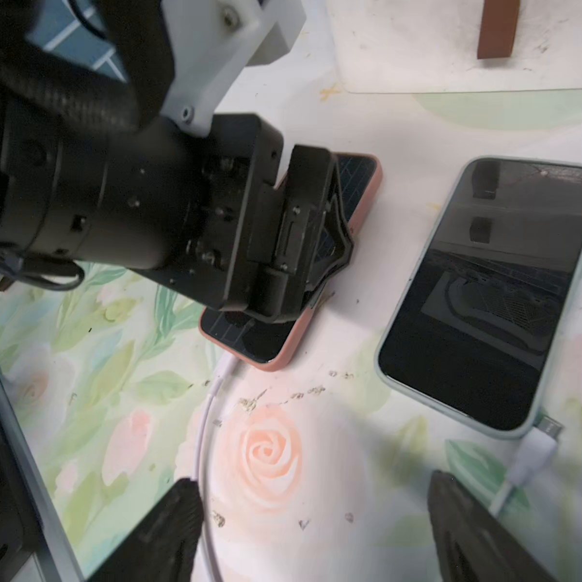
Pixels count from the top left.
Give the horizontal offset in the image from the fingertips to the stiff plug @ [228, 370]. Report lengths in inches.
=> That's 2.0 inches to the left.
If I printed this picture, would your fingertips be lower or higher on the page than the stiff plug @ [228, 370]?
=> The fingertips are lower in the picture.
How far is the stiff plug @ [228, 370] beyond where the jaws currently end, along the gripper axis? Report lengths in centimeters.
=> Approx. 10.7 centimeters.
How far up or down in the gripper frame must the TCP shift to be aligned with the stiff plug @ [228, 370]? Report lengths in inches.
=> Move the gripper 1.7 inches down.
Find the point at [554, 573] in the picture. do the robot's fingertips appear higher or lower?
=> The robot's fingertips are higher in the picture.
